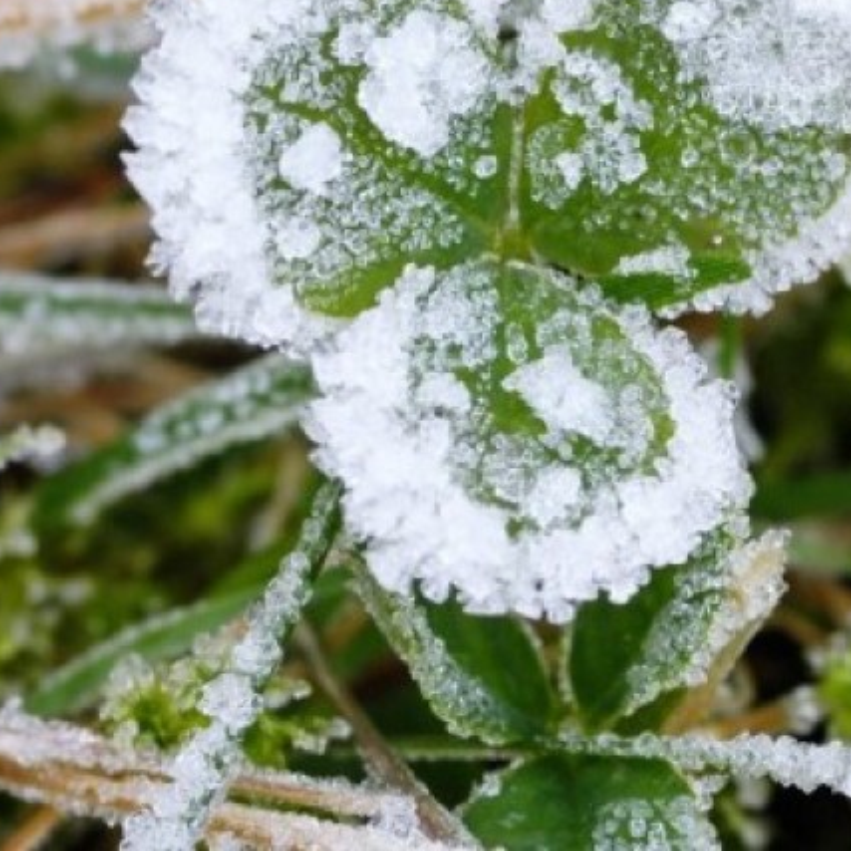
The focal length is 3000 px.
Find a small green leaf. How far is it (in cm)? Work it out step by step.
Position in the image: (519, 441)
Opposite edges: (323, 393), (746, 489)
Size in the image = sqrt((746 - 323)**2 + (489 - 393)**2) = 434 px
True size ~ 1.2 cm
Depth = focal length * true size / size in the image = 3000 * 1.2 / 434 = 8.3 cm
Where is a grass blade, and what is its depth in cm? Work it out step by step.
Position in the image: (180, 439)
Opposite edges: (36, 511), (309, 371)
Size in the image = sqrt((309 - 36)**2 + (511 - 371)**2) = 307 px
True size ~ 1.1 cm
Depth = focal length * true size / size in the image = 3000 * 1.1 / 307 = 10.7 cm
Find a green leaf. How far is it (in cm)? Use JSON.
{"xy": [720, 90], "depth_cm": 8.6}
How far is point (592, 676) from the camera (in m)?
0.092
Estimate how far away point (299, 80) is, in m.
0.085
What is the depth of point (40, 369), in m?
0.119
